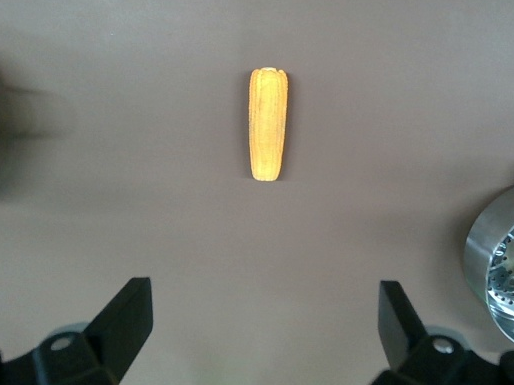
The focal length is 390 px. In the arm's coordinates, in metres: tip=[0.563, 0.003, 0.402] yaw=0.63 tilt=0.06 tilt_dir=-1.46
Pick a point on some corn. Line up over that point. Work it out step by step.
Corn: pixel (268, 82)
Where the gripper would land: (293, 142)
Gap right in the image ≈ -0.030 m
Gap up in the image ≈ 0.086 m
Image right, in the arm's axes = (cos(yaw), sin(yaw)) = (cos(0.63), sin(0.63)) = (0.808, 0.589)
Image up, in the arm's axes = (-sin(yaw), cos(yaw)) = (-0.589, 0.808)
Move = gap right · image right + gap up · image up = -0.030 · (0.808, 0.589) + 0.086 · (-0.589, 0.808) = (-0.075, 0.052) m
New position = tip + move = (0.563, 0.003) + (-0.075, 0.052) = (0.488, 0.055) m
Length of the move = √((-0.075)² + 0.052²) = 0.091 m
Already lined up (within 0.02 m)? 0.091 ≥ 0.02, so no
